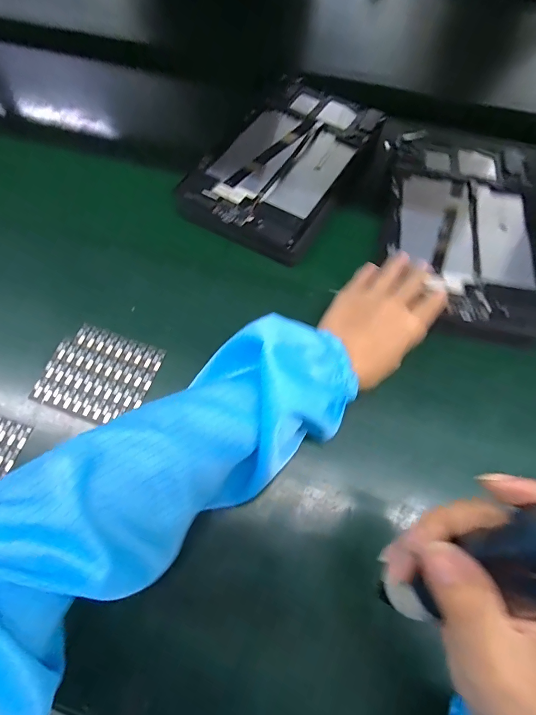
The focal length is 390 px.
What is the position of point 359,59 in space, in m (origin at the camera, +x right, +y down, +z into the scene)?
(0.190, -0.614, 0.798)

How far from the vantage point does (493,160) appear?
0.444 m

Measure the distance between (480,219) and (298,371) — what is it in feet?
0.963

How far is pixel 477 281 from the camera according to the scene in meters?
0.372

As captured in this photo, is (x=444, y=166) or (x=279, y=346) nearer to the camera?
(x=279, y=346)

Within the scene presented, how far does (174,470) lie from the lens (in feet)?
0.769

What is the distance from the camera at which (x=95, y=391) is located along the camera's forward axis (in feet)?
1.160

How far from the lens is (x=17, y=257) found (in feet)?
1.716

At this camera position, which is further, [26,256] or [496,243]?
[26,256]

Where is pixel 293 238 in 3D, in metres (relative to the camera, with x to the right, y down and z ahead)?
(0.026, -0.122, 0.396)

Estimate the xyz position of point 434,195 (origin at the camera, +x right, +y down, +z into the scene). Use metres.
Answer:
(0.182, -0.177, 0.422)

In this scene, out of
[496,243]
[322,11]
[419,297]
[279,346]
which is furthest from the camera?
[322,11]

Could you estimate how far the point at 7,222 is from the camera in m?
0.531

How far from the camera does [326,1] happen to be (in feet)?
2.365

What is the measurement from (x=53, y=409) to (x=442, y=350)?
0.359m

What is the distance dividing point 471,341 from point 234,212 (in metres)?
0.267

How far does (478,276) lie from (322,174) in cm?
20.1

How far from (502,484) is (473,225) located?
32.6cm

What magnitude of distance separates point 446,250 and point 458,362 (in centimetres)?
11.7

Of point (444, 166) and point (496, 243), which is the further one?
point (444, 166)

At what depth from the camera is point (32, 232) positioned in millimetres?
547

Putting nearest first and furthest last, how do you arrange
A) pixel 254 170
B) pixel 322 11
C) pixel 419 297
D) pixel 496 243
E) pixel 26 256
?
pixel 419 297 → pixel 496 243 → pixel 254 170 → pixel 26 256 → pixel 322 11

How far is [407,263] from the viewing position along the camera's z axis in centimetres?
36.6
